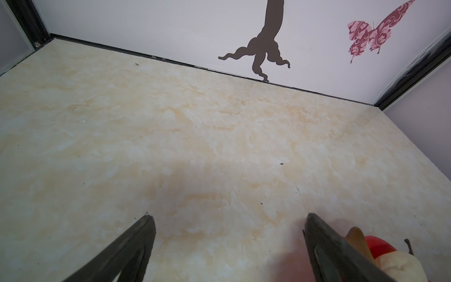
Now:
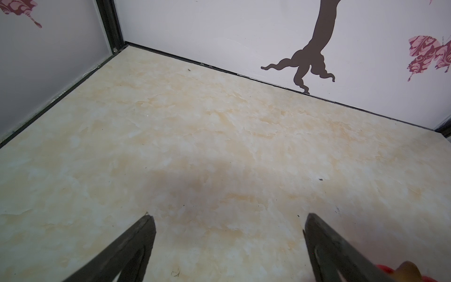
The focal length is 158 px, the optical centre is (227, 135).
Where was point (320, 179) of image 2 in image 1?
[281, 163]
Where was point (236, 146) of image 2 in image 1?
[195, 143]
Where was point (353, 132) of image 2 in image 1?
[309, 114]
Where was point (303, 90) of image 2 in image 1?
[262, 78]
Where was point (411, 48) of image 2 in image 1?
[350, 32]
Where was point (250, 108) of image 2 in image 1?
[209, 101]
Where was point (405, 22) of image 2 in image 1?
[343, 8]
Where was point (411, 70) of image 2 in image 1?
[352, 53]
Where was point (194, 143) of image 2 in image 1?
[145, 146]
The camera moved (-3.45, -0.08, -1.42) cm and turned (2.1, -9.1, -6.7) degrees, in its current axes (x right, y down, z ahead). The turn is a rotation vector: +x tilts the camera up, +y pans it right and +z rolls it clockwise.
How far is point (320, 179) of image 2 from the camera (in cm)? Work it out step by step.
Match in image 1: (281, 163)
Lens distortion: small
Without the rotation = (281, 163) rotated by (-2.1, 9.1, 6.7) degrees = (307, 179)
Parallax in x = 307 - 320 = -13 px
Pixels from centre = 307 - 227 = 80 px
Depth = (focal length * move right - pixels from centre * move ahead) / parallax = (158 * (-3.45) - 80 * (-1.42)) / (-13) = (-545.1 - (-113.6)) / (-13) = -431.5 / (-13) = 33.2 cm
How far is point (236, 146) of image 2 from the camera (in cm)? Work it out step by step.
Match in image 1: (195, 143)
Lens distortion: small
Without the rotation = (195, 143) rotated by (-2.1, 9.1, 6.7) degrees = (219, 146)
Parallax in x = 219 - 236 = -17 px
Pixels from centre = 219 - 227 = -8 px
Depth = (focal length * move right - pixels from centre * move ahead) / parallax = (158 * (-3.45) - (-8) * (-1.42)) / (-17) = (-545.1 - 11.36) / (-17) = -556.46 / (-17) = 32.7 cm
